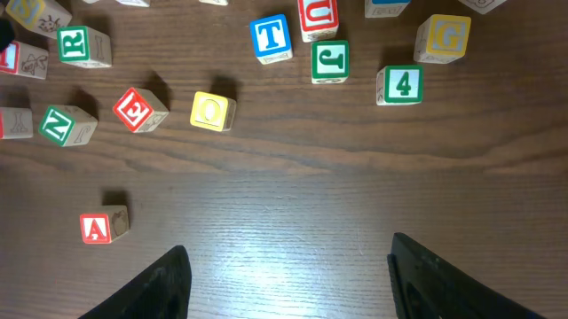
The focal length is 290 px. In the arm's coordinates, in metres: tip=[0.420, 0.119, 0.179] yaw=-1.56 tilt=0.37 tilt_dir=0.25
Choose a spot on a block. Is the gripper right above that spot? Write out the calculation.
Block: at (442, 35)
Going straight down, the gripper lands at: (299, 181)
Gap right in the picture ≈ 0.111 m
Gap up in the picture ≈ 0.124 m
Picture right, in the arm's axes = (cos(yaw), sin(yaw)) = (cos(-1.56), sin(-1.56)) = (0.011, -1.000)
Picture up, in the arm's axes = (-sin(yaw), cos(yaw)) = (1.000, 0.011)
Move = gap right · picture right + gap up · picture up = 0.111 · (0.011, -1.000) + 0.124 · (1.000, 0.011) = (0.125, -0.110) m
Target = tip + move = (0.420, 0.119) + (0.125, -0.110) = (0.545, 0.009) m
Distance to move = √(0.125² + (-0.110)²) = 0.167 m
Lined up (within 0.02 m)? 0.167 ≥ 0.02, so no
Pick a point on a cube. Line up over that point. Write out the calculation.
Cube: at (140, 111)
Going straight down, the gripper lands at: (299, 181)
Gap right in the picture ≈ -0.141 m
Gap up in the picture ≈ 0.066 m
Picture right, in the arm's axes = (cos(yaw), sin(yaw)) = (cos(-1.56), sin(-1.56)) = (0.011, -1.000)
Picture up, in the arm's axes = (-sin(yaw), cos(yaw)) = (1.000, 0.011)
Move = gap right · picture right + gap up · picture up = -0.141 · (0.011, -1.000) + 0.066 · (1.000, 0.011) = (0.064, 0.142) m
Target = tip + move = (0.420, 0.119) + (0.064, 0.142) = (0.484, 0.261) m
Distance to move = √(0.064² + 0.142²) = 0.156 m
Already lined up (within 0.02 m)? 0.156 ≥ 0.02, so no
